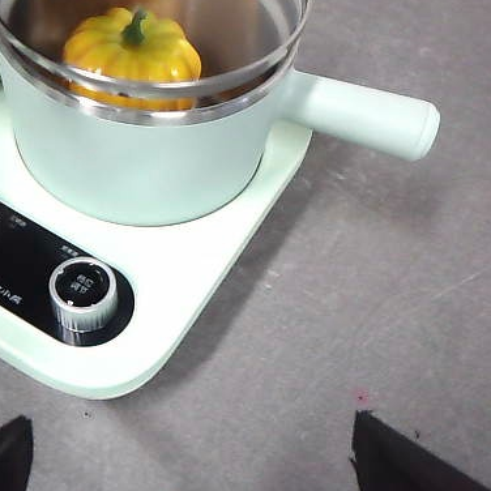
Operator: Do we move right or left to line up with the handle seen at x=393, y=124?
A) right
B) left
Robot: A
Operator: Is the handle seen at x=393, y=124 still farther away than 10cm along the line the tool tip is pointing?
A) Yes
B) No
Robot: A
